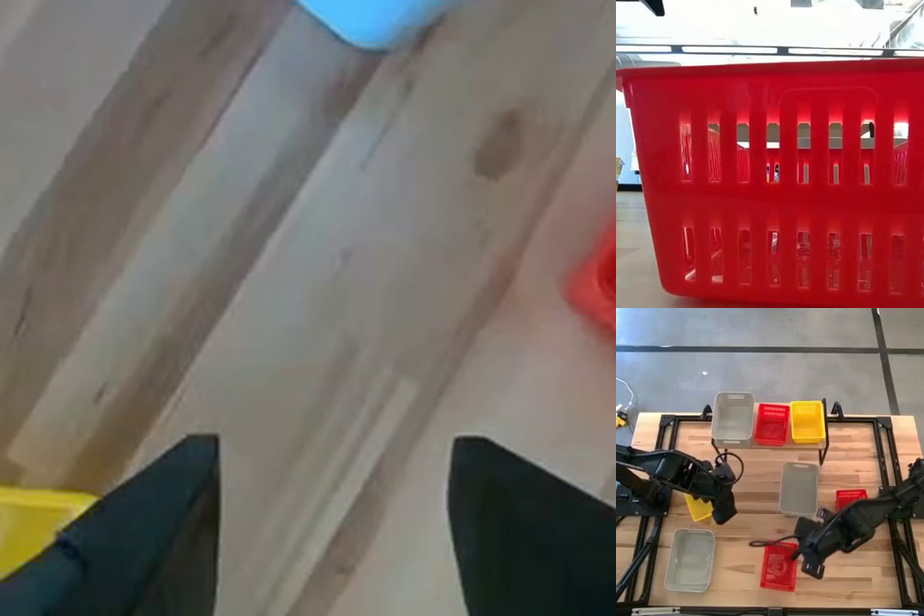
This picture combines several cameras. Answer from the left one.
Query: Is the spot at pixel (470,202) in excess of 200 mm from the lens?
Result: yes
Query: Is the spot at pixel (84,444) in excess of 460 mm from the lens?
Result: no
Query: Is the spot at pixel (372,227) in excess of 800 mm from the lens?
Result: no
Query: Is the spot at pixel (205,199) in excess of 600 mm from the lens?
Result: no
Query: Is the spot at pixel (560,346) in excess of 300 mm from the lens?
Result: yes
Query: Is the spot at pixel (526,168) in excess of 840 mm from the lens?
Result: no
